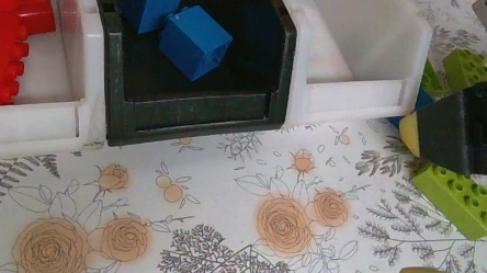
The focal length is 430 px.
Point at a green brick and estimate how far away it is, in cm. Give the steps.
Pixel: (466, 203)
Endpoints: (443, 214), (474, 183)
Apparent span = √((474 − 443)² + (214 − 183)²) = 44 px
Real span ≈ 3.4 cm
Distance from the camera = focal length × real span / apparent span = 430 × 3.4 / 44 = 33.2 cm
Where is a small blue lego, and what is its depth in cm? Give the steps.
Pixel: (195, 43)
Endpoints: (168, 15), (217, 64)
Apparent span = √((217 − 168)² + (64 − 15)²) = 69 px
Real span ≈ 5.0 cm
Distance from the camera = focal length × real span / apparent span = 430 × 5.0 / 69 = 31.2 cm
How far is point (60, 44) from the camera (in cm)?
30.4
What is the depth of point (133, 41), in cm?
32.2
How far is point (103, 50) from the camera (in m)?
0.23
